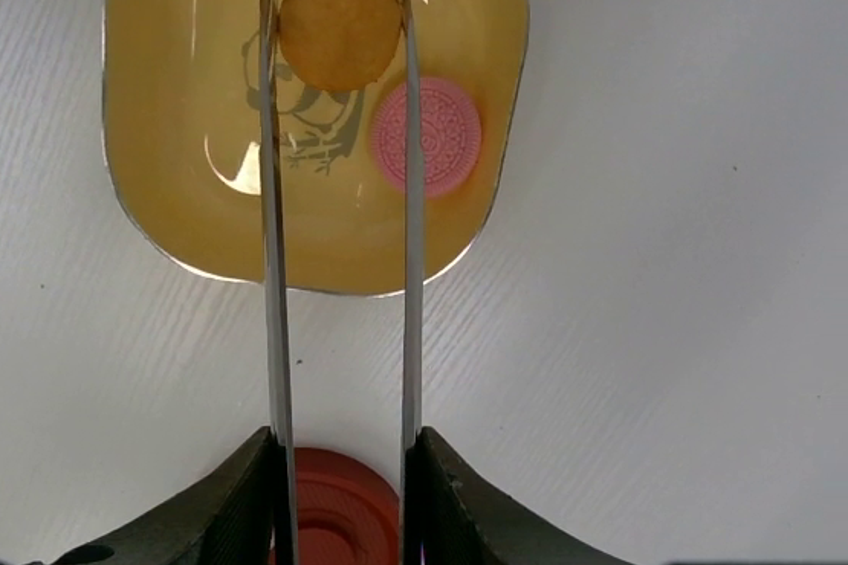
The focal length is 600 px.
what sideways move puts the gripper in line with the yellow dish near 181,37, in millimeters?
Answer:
Left 62mm
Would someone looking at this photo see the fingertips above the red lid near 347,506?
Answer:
Yes
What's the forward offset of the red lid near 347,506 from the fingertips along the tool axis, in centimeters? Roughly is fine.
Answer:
Around 5cm
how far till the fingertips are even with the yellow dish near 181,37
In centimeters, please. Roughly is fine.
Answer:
Around 15cm
